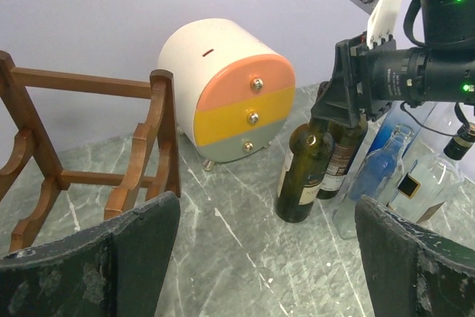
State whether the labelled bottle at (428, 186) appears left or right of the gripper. Right for the labelled bottle at (428, 186).
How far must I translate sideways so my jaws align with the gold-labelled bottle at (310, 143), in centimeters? I'd say 5.3 centimeters to the right.
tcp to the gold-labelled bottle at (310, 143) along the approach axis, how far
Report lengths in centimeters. 25.1 centimeters in the pointing direction.
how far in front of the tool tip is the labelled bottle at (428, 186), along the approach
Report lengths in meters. 0.212 meters more.
